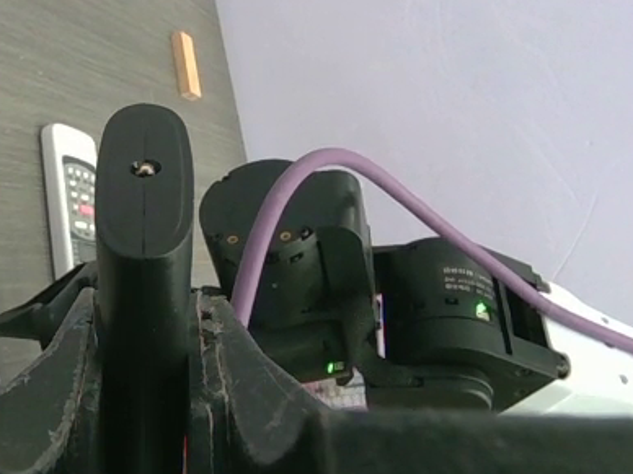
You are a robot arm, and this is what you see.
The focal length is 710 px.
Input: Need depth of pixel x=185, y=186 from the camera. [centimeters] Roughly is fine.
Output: around 10 centimeters
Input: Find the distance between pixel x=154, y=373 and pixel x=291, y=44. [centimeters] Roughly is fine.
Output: around 89 centimeters
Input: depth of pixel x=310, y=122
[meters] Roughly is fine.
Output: around 0.93 meters
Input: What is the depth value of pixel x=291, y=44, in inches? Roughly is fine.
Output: around 37 inches
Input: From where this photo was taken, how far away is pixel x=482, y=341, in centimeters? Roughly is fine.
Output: around 33 centimeters
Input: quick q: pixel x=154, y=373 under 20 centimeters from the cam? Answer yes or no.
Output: yes
